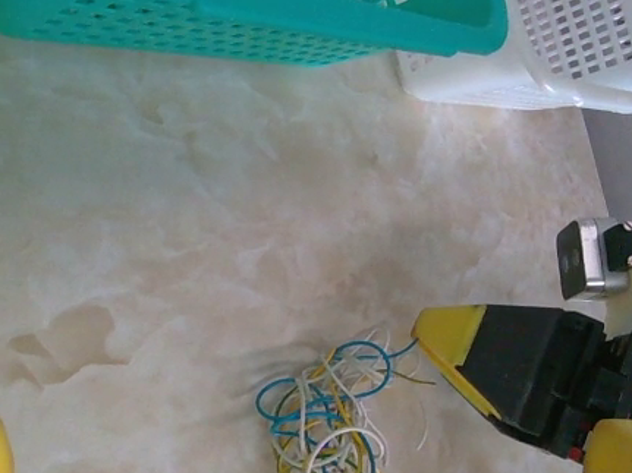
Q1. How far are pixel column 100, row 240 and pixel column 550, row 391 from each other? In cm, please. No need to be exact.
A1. 22 cm

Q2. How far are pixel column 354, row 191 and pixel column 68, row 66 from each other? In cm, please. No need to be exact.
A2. 18 cm

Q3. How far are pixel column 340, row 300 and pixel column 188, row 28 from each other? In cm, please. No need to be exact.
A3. 17 cm

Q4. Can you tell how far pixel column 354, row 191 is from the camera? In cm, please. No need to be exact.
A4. 35 cm

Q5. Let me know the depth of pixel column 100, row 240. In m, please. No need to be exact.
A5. 0.23 m

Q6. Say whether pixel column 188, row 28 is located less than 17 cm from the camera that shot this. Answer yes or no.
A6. no

